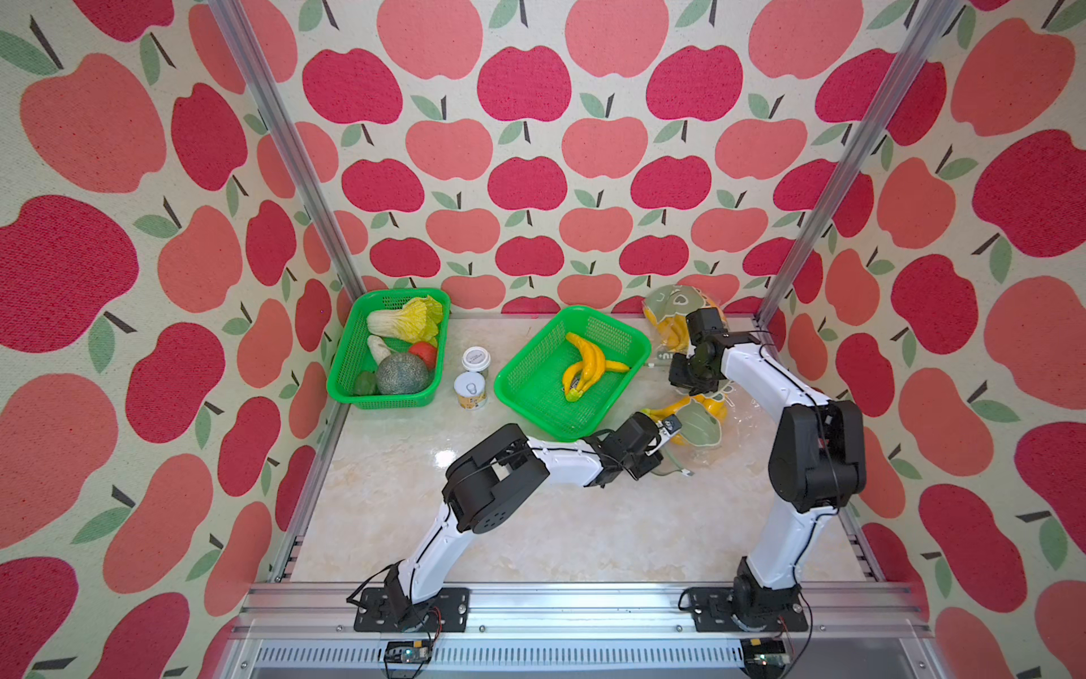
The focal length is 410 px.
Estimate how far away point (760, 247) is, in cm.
109.4
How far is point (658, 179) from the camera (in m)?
0.972
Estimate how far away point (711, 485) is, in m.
0.914
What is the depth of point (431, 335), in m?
1.174
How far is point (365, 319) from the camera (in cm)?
114.2
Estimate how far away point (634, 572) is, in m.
0.797
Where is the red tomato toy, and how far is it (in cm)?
(422, 349), 106.6 cm
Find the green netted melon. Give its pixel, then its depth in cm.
(401, 373), 96.0 cm
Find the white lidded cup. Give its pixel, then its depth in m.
(476, 359), 1.048 m
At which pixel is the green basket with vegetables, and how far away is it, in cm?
(391, 349), 111.6 cm
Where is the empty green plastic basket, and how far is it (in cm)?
(532, 381), 107.7 cm
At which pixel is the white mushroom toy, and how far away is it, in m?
(378, 350), 1.100 m
